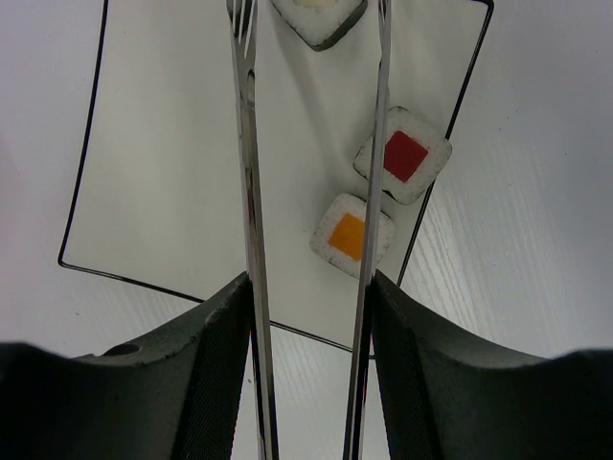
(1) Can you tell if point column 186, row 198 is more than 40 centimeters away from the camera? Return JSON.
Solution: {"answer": false}
